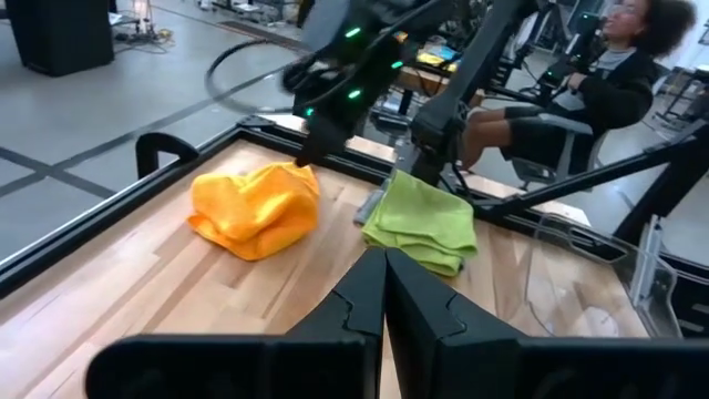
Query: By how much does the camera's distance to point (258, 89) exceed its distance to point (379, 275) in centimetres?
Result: Something like 329.1 centimeters.
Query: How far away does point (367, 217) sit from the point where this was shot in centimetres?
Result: Its depth is about 56.6 centimeters.
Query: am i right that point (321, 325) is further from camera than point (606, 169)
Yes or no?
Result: No
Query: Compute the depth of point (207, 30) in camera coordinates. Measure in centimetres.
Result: 465.3 centimeters from the camera.
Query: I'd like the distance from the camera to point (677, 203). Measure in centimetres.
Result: I'd say 55.0 centimeters.
